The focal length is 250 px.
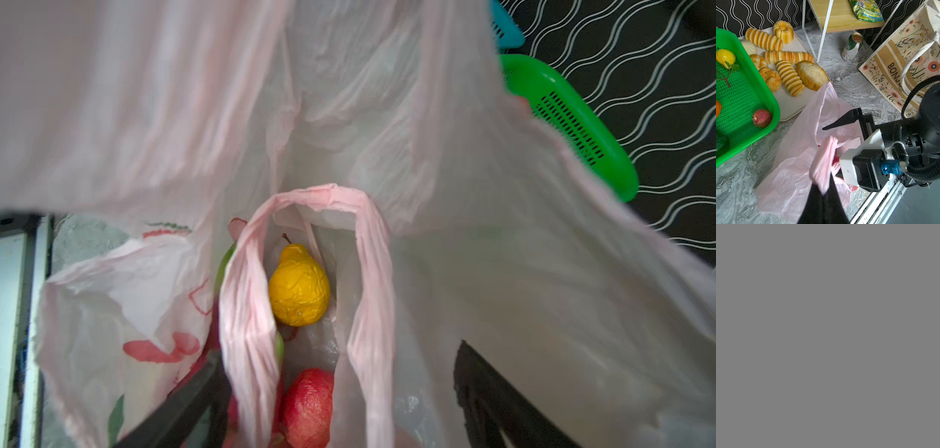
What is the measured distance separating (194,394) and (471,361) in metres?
0.086

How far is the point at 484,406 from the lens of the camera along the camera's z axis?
7.7 centimetres

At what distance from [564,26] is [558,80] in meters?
0.091

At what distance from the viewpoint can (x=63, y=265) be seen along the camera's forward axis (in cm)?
25.9

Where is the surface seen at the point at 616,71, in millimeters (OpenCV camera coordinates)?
(412, -204, 378)

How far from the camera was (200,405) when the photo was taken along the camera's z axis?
72 mm

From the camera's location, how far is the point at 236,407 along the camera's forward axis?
90 millimetres

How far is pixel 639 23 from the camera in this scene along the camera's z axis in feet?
1.149

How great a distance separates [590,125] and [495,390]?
19.38 inches

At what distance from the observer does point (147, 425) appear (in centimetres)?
6.0

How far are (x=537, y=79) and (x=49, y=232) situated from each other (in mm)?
702

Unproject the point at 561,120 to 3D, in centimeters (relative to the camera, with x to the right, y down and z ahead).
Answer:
(36.0, -15.0, 41.5)

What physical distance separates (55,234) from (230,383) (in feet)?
1.071

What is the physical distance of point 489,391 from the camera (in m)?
0.073

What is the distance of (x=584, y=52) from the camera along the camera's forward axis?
0.406 meters

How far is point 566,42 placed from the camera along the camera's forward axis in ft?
1.390

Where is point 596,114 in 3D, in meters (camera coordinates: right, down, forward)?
(0.409, -0.156, 0.406)
